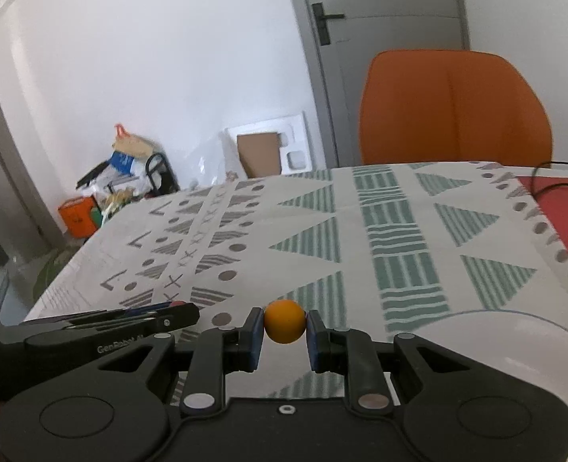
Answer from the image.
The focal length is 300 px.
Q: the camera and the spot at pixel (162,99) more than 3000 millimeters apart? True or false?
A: false
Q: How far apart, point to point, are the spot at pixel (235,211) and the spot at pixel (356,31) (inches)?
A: 52.9 inches
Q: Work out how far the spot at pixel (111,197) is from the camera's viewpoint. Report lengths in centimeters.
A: 183.7 centimeters
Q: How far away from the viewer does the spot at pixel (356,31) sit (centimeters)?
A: 121.8 centimeters
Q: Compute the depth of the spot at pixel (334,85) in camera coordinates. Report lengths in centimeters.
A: 141.3 centimeters
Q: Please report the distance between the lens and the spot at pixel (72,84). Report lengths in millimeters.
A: 1521 millimeters
